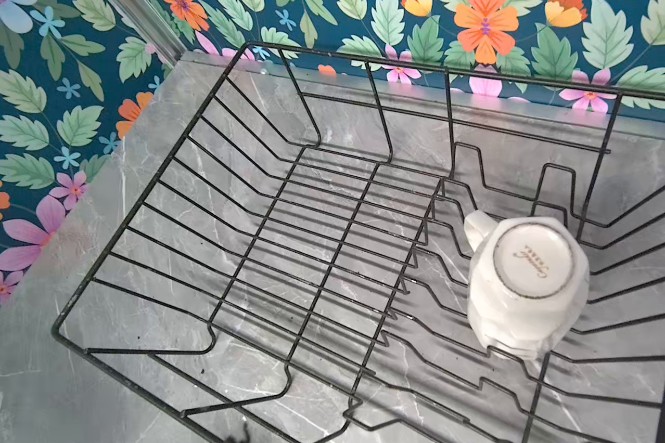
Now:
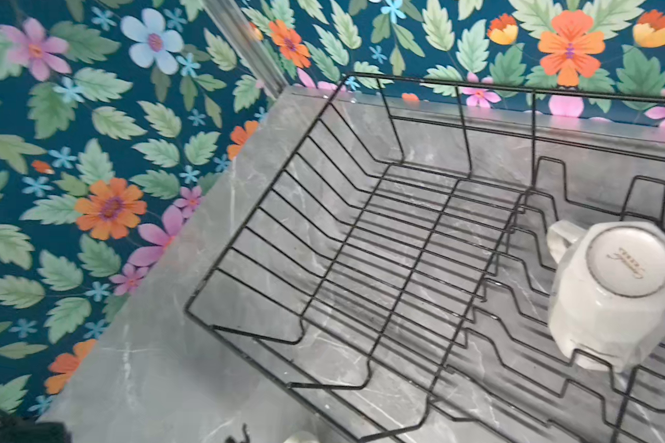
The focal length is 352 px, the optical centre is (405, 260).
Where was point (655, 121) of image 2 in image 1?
[568, 102]
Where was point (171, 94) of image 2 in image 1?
[28, 58]
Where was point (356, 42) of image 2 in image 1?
[259, 4]
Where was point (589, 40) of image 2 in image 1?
[503, 16]
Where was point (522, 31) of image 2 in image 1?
[437, 3]
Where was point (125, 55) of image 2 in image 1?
out of view
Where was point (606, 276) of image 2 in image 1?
[512, 276]
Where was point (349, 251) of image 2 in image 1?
[262, 245]
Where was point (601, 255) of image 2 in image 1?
[508, 254]
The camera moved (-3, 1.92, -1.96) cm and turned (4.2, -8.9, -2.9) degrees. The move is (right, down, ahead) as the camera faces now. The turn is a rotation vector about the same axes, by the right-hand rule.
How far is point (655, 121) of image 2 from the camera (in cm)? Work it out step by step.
Match in image 1: (568, 102)
Lens distortion: small, but non-square pixels can throw off triangulation
Estimated depth ≈ 41.6 cm
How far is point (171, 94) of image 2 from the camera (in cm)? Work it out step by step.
Match in image 1: (28, 58)
Lens distortion: small, but non-square pixels can throw off triangulation
Estimated depth ≈ 63.2 cm
